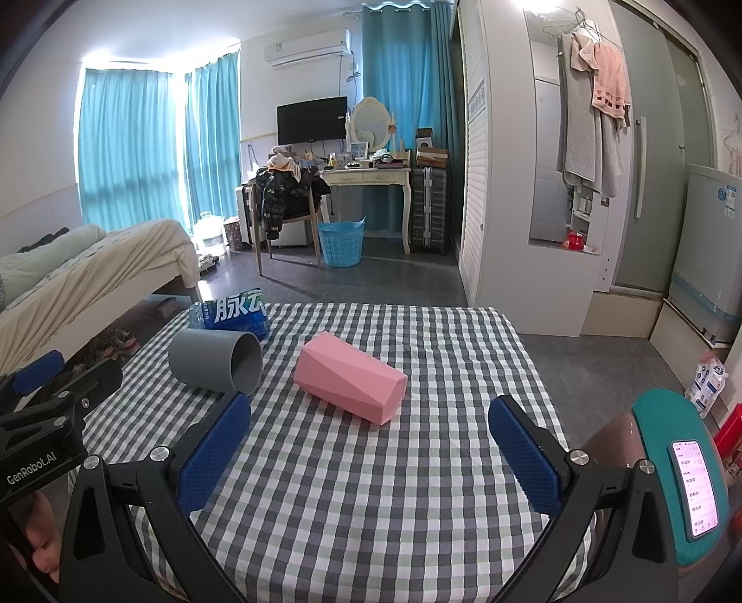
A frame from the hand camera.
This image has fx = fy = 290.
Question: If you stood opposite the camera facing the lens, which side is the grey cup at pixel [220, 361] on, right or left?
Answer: Right.

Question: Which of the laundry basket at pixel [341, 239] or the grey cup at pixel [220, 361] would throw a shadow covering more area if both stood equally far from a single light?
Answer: The laundry basket.

